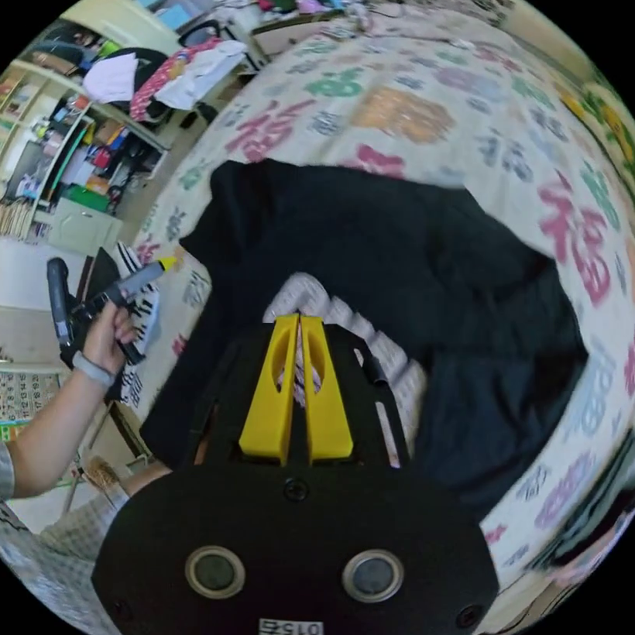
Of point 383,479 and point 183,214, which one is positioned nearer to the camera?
point 383,479

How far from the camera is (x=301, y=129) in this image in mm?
373

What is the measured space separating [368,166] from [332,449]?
40.7 centimetres

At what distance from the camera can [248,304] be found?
0.35 meters

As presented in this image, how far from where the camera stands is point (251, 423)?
6.3 centimetres

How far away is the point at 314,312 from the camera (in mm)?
324

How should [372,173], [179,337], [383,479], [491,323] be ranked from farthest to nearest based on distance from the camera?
[179,337], [372,173], [491,323], [383,479]

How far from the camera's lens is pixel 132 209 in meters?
1.48

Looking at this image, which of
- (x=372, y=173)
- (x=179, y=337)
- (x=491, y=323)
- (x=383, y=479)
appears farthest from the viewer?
(x=179, y=337)

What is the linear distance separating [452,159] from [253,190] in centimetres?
36.6

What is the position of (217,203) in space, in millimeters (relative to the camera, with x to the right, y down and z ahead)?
(-202, -239, 384)

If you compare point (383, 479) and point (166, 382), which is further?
point (166, 382)

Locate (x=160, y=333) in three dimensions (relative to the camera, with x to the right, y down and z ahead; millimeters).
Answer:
(-368, 37, 427)

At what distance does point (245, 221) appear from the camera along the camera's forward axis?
1.167 ft

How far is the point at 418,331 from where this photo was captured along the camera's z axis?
0.913ft

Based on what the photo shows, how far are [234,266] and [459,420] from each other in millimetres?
433

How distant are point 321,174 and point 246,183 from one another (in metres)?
0.14

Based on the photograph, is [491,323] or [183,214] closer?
[491,323]

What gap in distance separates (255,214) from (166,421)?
0.48 m

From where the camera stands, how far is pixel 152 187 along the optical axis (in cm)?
139.4

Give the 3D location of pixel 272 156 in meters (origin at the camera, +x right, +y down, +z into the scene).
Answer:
(-0.089, -0.347, 0.385)

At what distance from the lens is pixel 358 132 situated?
328 mm

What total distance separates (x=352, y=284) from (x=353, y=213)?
0.11 meters
